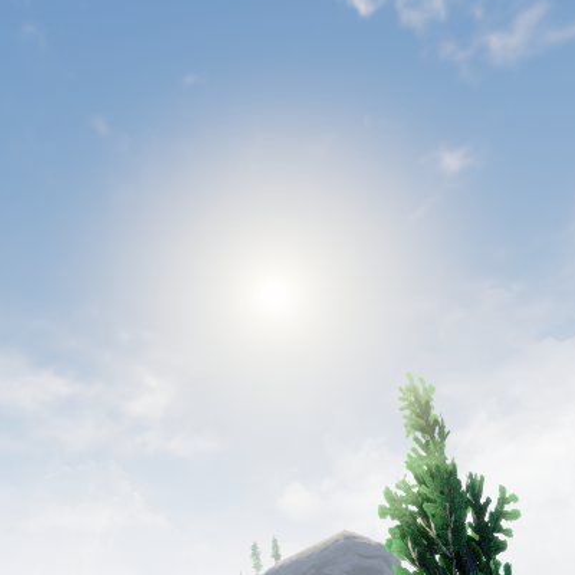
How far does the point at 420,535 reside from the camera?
97.7 inches

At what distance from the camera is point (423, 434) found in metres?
2.96

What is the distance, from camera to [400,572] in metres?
2.36

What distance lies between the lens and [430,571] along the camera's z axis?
7.79ft

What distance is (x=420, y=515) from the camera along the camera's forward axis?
2671 millimetres

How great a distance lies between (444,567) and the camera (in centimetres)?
258
